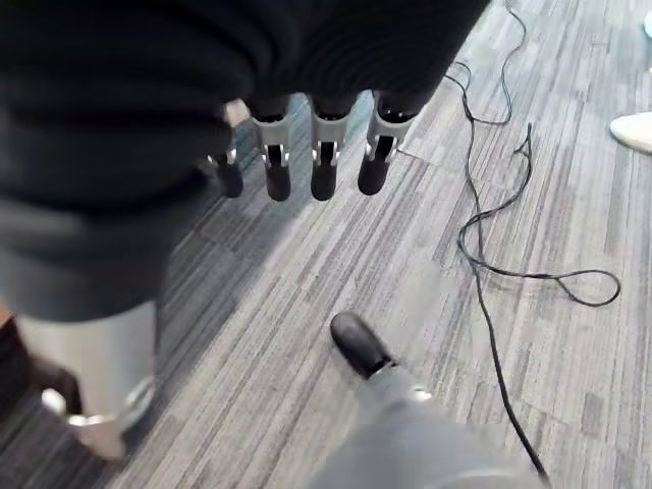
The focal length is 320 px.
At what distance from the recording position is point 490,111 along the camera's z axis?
2.869 ft

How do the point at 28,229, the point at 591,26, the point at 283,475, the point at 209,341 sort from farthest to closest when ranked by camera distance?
the point at 591,26
the point at 209,341
the point at 283,475
the point at 28,229

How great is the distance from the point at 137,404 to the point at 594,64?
1.41m

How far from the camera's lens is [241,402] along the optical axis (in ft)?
1.79

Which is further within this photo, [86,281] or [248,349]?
[248,349]

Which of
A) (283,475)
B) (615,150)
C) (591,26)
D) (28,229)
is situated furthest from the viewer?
(591,26)

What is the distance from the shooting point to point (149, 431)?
0.53 metres

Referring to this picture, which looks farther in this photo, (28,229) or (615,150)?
(615,150)

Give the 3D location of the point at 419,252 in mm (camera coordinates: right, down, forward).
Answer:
(214, -23, 681)

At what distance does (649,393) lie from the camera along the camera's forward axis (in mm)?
545

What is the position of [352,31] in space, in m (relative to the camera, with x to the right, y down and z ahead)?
(0.007, -0.049, 0.068)

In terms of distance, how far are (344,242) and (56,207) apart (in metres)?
0.64

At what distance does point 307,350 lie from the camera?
0.58 meters

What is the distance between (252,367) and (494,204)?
0.63 meters

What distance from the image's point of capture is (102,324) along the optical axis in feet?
0.28

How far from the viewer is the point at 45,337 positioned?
3.48 inches

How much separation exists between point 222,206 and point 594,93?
3.539 feet

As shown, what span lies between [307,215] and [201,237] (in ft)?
0.78

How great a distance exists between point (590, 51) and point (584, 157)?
492mm

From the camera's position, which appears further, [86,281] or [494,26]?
[494,26]

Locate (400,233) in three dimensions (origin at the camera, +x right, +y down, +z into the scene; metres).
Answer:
(0.180, -0.064, 0.701)

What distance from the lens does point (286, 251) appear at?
68.0 cm

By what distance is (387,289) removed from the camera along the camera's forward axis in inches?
25.19
